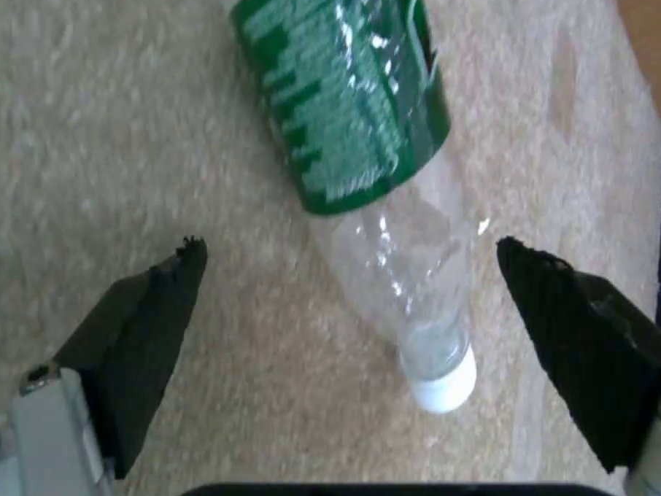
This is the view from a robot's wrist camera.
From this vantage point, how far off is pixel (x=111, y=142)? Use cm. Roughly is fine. 11
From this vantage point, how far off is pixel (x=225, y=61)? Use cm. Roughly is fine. 13
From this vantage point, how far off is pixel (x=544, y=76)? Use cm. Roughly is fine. 28
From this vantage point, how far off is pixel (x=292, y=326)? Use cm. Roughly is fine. 14
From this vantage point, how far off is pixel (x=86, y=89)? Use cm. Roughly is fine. 11
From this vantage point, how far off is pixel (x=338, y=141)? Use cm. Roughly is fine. 11
